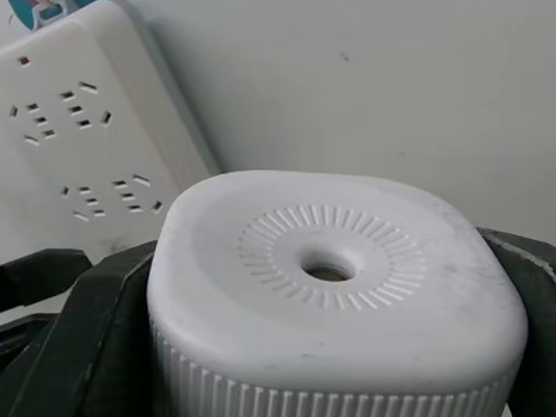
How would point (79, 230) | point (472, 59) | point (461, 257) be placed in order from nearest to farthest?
point (461, 257) → point (472, 59) → point (79, 230)

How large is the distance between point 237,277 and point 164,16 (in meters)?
0.16

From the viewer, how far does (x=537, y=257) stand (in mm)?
80

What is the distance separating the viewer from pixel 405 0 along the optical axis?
0.551ft

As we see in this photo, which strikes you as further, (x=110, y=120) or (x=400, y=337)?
(x=110, y=120)

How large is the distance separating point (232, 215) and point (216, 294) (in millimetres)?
25

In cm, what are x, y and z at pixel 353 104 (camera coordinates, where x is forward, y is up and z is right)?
(19.4, 3.7, 2.7)

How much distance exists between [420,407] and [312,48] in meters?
0.15

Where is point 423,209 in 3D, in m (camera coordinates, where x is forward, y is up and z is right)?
(0.102, 0.000, 0.027)

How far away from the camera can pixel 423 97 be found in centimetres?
18.1

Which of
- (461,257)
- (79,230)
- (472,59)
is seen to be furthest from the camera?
(79,230)

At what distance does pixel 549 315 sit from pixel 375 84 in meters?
0.13

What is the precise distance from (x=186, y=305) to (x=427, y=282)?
0.04m

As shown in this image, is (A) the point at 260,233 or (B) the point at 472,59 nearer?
(A) the point at 260,233

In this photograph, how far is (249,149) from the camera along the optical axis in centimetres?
22.4

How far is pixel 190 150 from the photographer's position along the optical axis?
209 millimetres

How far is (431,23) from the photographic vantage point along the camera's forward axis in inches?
6.61

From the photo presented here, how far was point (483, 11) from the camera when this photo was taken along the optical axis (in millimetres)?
159

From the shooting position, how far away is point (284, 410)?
6.6 centimetres

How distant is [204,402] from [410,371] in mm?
26

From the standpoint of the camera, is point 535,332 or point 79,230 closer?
point 535,332

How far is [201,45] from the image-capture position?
207 mm

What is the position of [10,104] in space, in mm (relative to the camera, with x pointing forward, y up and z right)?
(214, 41, -106)
